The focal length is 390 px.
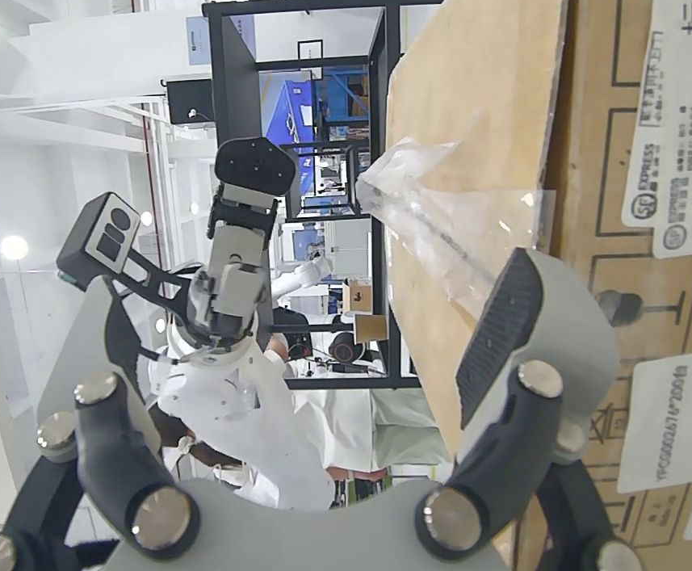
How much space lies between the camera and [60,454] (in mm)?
74

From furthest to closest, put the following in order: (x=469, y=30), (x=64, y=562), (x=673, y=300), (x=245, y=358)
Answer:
(x=245, y=358) → (x=469, y=30) → (x=673, y=300) → (x=64, y=562)

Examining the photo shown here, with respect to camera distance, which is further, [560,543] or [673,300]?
[673,300]

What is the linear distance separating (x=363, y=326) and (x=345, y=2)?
708 mm

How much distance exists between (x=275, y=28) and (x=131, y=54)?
1.302 meters

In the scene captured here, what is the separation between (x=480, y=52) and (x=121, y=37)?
13.015 ft

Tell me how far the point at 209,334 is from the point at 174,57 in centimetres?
362.1

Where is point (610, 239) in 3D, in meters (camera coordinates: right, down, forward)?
(0.075, -0.012, 0.111)

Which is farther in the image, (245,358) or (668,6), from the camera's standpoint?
(245,358)

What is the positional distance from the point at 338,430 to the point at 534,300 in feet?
4.757

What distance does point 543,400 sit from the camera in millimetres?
77

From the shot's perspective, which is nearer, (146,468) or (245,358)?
(146,468)

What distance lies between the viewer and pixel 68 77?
2.970m

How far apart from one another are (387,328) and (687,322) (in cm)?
80.3

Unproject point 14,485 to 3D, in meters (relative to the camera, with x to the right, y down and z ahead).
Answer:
(-2.895, 1.771, 3.364)

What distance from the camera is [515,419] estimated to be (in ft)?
0.248

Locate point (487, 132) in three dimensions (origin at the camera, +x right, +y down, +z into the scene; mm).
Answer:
(55, -58, 146)

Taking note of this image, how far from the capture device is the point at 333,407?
1.428 metres

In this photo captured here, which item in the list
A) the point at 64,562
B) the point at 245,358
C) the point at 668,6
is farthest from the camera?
the point at 245,358

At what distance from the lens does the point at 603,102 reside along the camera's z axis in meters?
0.097

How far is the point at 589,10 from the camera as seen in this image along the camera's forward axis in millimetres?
89

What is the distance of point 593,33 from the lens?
9.0 centimetres

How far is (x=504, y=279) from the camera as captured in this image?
101 mm
